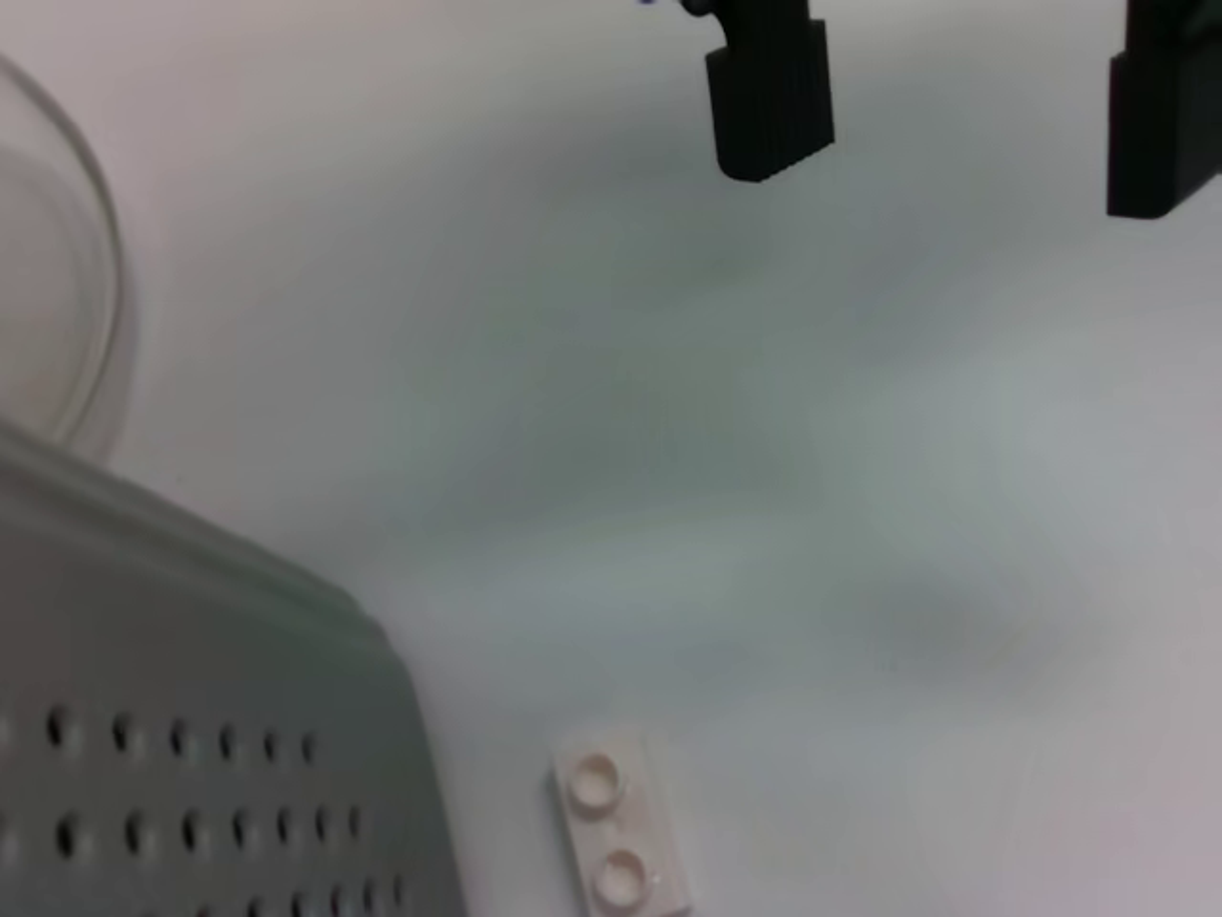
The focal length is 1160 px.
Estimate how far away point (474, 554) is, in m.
0.22
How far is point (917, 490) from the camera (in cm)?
20.4
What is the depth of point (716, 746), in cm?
20.2
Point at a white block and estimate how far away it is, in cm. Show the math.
Pixel: (613, 803)
Endpoints: (572, 841), (666, 817)
Span in the image = sqrt((666 - 572)^2 + (841 - 817)^2) = 97 px
True span ≈ 1.6 cm
Depth = focal length * true span / span in the image = 1160 * 1.6 / 97 = 19.1 cm
